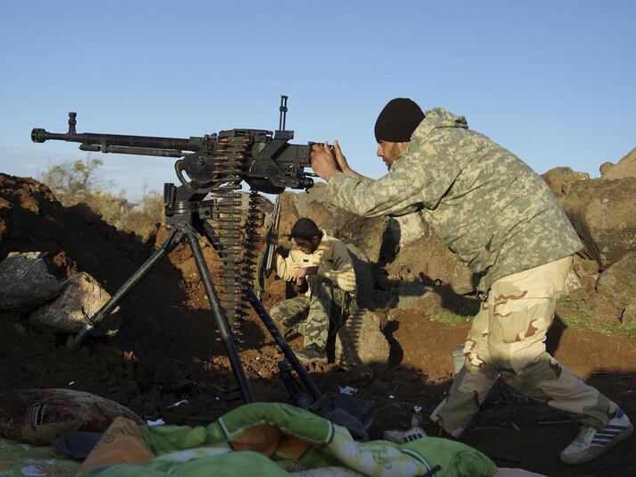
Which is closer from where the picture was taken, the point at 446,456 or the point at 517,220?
the point at 446,456

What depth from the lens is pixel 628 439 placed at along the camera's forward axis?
15.0ft

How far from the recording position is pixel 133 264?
27.1ft

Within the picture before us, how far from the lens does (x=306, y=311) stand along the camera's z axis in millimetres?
8046

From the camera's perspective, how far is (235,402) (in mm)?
5500

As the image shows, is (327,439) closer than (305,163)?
Yes

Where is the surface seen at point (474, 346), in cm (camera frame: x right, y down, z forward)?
(100, 68, 479)

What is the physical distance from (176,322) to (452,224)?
3884 mm

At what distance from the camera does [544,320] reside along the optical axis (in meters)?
4.36

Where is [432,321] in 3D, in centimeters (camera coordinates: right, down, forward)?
(132, 95, 868)

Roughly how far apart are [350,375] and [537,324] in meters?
2.99

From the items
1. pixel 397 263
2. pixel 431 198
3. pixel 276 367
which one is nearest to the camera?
pixel 431 198

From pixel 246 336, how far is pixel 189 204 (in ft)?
10.5

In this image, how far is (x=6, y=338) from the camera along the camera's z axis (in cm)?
557

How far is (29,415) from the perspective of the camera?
337 cm

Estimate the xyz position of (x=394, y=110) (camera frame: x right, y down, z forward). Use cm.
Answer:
(45, -76, 445)

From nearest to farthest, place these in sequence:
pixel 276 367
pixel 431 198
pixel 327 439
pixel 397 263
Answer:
pixel 327 439 < pixel 431 198 < pixel 276 367 < pixel 397 263

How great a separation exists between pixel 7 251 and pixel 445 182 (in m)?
4.01

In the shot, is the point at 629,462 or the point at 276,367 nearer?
the point at 629,462

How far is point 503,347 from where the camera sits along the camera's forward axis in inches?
173

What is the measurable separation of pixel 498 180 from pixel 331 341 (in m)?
3.90

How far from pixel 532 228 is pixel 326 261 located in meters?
3.77

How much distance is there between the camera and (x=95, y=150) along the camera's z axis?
17.3 feet
